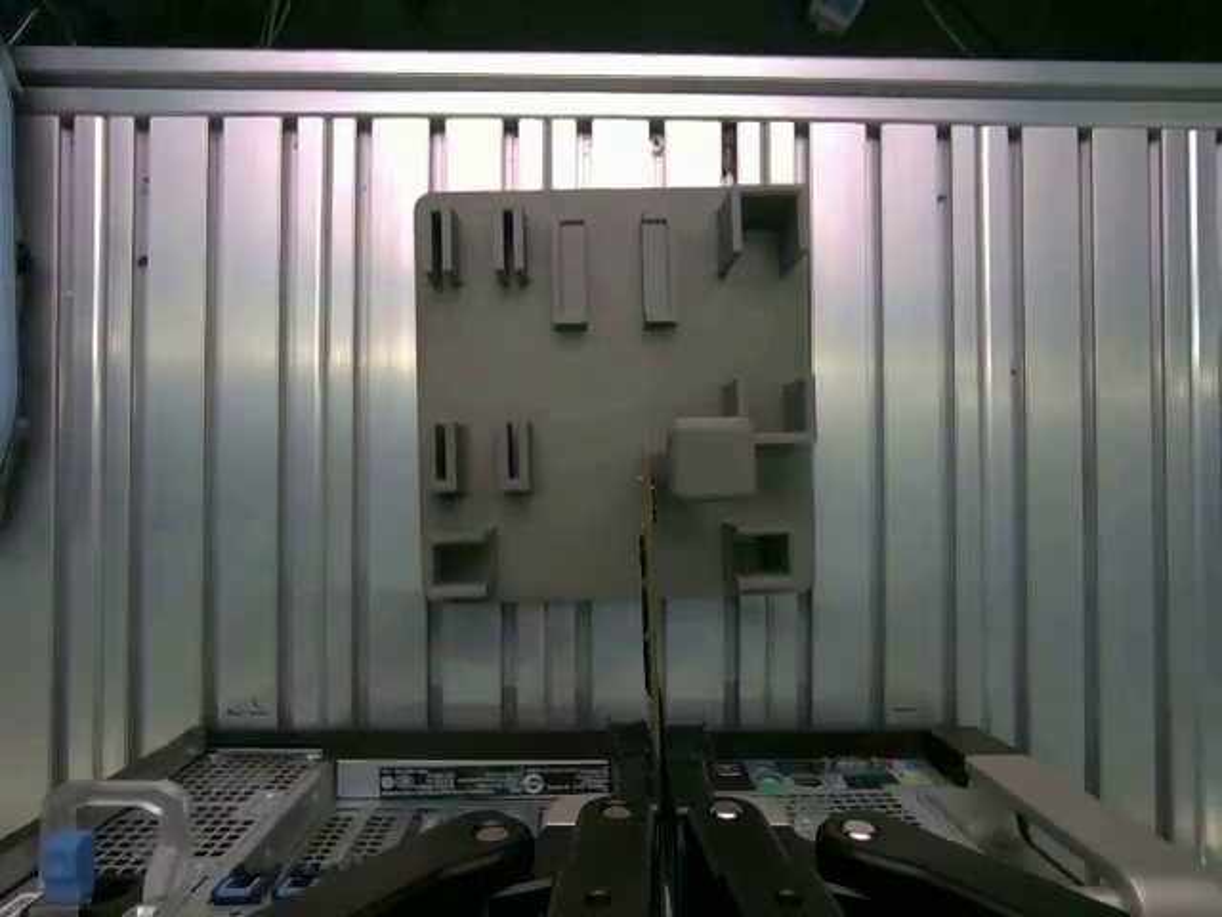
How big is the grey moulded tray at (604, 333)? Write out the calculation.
Actual size ≈ 21.5 cm
Opposite edges: (611, 191), (620, 598)
Apparent size = √((620 - 611)² + (598 - 191)²) = 407 px
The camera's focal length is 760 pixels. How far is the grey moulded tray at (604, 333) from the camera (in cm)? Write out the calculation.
Depth = focal length · actual size / apparent size = 760 · 21.5 / 407 = 40.1 cm
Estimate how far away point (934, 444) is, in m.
0.41
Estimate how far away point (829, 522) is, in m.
0.41
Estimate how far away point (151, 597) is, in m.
0.40
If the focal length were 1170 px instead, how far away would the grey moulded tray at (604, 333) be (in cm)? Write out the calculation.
Depth = focal length · actual size / apparent size = 1170 · 21.5 / 407 = 61.8 cm
